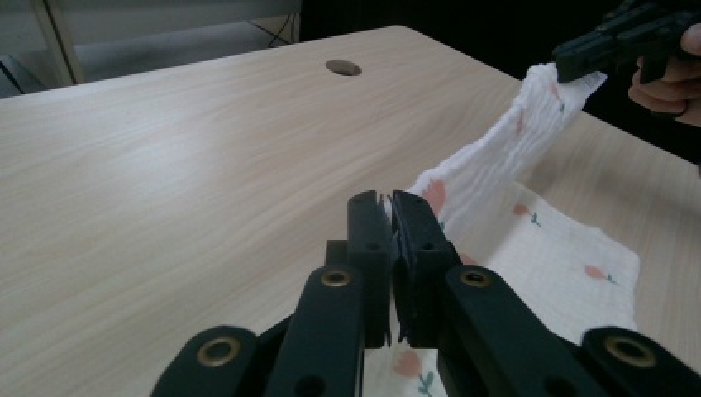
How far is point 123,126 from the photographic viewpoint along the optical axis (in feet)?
1.001

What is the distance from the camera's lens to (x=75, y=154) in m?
0.272

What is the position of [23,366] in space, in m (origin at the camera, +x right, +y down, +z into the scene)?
(-0.155, 0.079, 0.169)

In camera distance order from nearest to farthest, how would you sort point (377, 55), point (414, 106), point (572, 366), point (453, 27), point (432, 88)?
1. point (572, 366)
2. point (414, 106)
3. point (432, 88)
4. point (377, 55)
5. point (453, 27)

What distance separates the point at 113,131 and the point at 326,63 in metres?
0.271

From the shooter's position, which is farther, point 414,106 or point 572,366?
point 414,106

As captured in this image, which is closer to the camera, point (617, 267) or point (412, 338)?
point (412, 338)

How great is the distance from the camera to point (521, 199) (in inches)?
13.41

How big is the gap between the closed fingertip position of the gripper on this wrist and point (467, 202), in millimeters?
109

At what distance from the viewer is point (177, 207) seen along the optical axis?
25.5 centimetres

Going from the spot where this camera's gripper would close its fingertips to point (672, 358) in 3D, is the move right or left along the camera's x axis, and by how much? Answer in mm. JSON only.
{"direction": "right", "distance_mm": 39}

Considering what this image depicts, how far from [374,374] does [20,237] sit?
0.226 metres

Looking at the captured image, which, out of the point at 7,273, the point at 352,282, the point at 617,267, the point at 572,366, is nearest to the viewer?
the point at 572,366

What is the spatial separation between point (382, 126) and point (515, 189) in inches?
5.84

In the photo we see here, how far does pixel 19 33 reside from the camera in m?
1.074

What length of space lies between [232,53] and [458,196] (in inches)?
73.53

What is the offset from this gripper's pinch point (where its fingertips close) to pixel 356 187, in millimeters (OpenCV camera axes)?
(-5, -17, 193)

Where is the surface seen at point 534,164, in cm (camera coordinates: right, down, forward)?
(20.2, -3.8, 39.2)

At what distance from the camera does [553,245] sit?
296 millimetres

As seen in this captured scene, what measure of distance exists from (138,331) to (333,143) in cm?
22.3

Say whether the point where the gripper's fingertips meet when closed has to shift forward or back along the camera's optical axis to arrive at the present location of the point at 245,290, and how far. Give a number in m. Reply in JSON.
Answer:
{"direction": "forward", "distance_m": 0.106}

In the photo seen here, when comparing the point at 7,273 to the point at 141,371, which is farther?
the point at 7,273

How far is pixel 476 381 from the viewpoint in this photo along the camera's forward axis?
0.065m

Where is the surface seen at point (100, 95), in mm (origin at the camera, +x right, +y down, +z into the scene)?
(-233, -97, 331)

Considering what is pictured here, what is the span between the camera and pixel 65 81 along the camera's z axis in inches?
47.29

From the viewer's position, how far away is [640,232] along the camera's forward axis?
1.114 ft

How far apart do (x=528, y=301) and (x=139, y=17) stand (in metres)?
1.529
